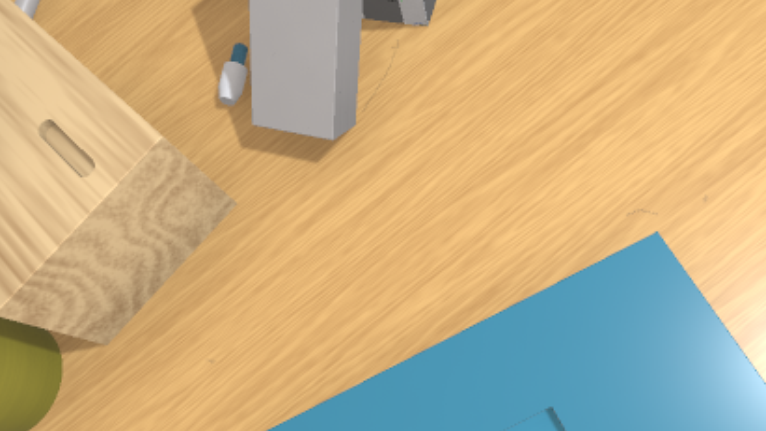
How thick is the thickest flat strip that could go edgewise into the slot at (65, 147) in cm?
0.9 cm
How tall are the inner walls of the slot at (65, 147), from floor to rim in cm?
0.5 cm
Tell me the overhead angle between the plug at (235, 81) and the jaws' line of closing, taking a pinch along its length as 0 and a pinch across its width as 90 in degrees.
79°
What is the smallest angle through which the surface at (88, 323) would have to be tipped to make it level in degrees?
90°
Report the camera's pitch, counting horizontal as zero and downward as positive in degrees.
66°
